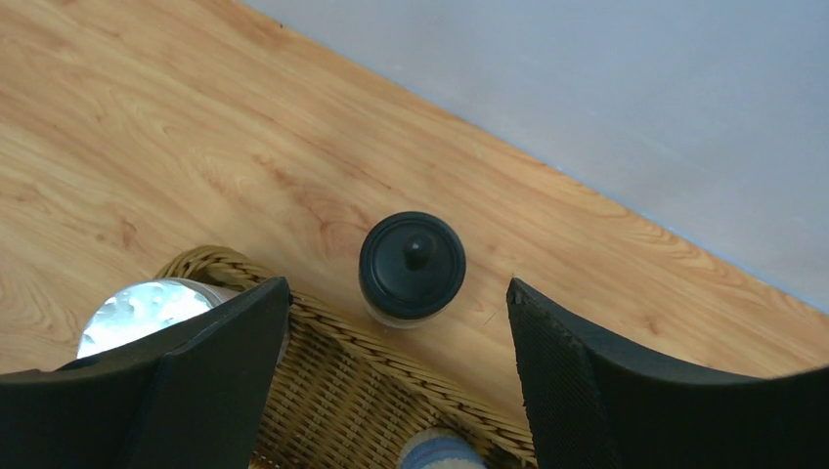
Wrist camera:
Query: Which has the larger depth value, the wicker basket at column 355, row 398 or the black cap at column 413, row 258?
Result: The wicker basket.
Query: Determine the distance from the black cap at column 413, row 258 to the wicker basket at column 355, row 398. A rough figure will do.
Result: 15 cm.
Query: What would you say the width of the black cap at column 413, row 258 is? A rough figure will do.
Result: 6 cm.
